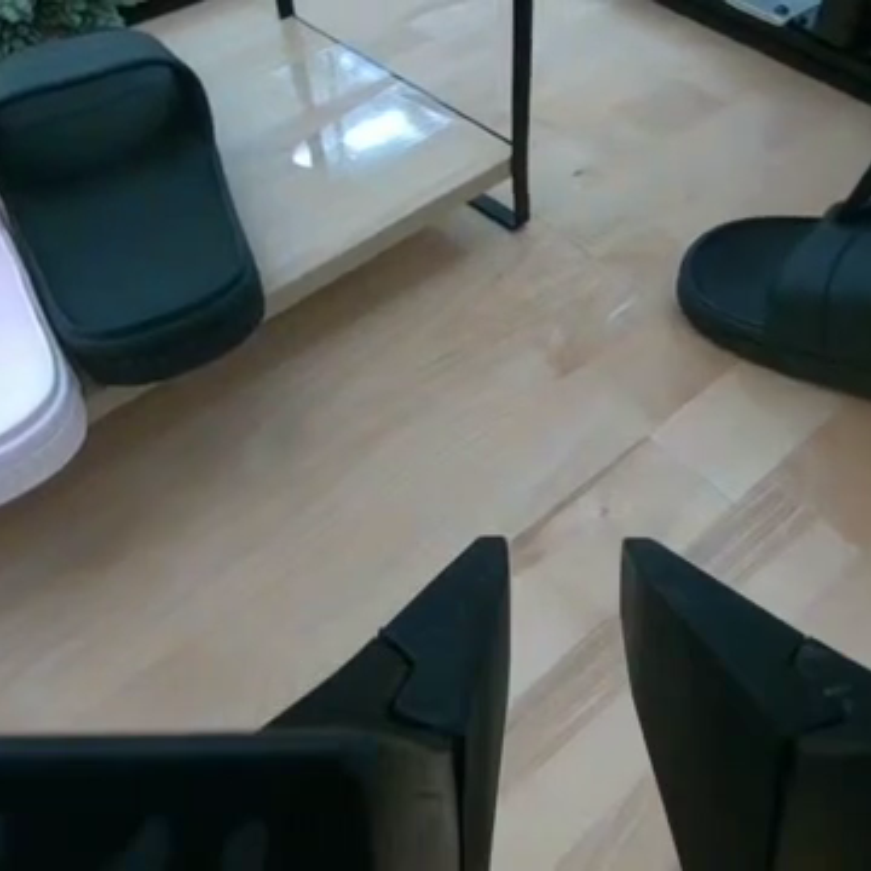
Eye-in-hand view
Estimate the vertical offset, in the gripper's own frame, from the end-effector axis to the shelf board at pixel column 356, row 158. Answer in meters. up: 0.055
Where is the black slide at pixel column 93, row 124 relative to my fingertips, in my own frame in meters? left: 0.177, up: 0.069, forward: 0.244
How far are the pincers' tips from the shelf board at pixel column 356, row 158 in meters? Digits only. 0.326
